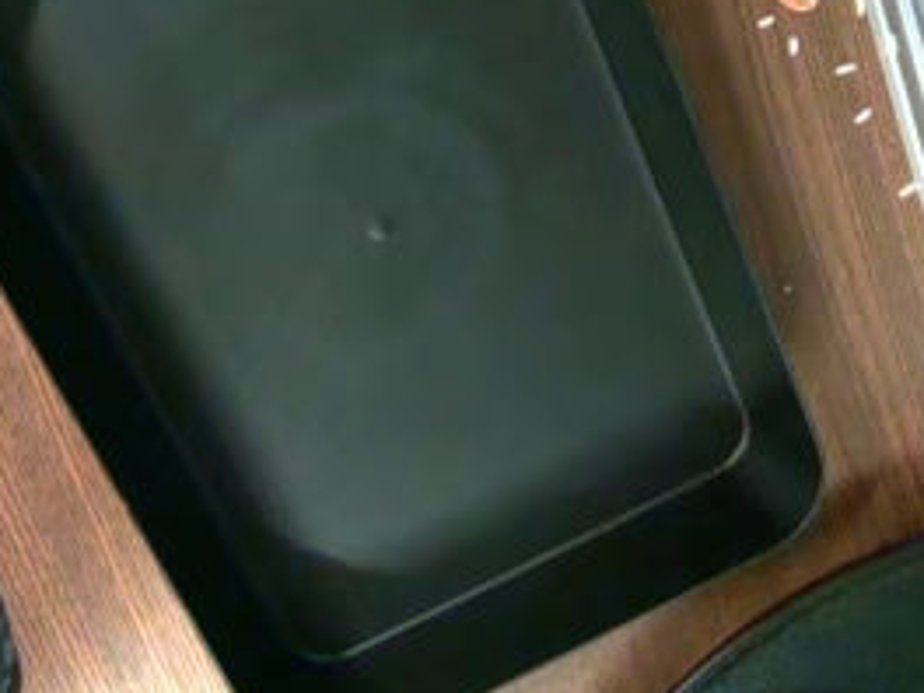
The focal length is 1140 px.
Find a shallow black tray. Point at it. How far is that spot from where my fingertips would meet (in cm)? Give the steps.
Where the fingertips would meet: pixel (565, 624), depth ≈ 9.5 cm
Shallow black tray: pixel (246, 12), depth ≈ 32.9 cm
Forward = object depth - fingertip depth = 32.9 - 9.5 = 23.4 cm
Right of the fingertips ≈ -9.5 cm
Down from the fingertips ≈ -9.4 cm
Straight-line distance = √(forward² + right² + down²) = √(23.4² + (-9.5)² + (-9.4)²) = 26.9 cm
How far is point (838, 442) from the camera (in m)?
0.396
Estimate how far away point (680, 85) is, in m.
0.336
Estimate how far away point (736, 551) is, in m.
0.365
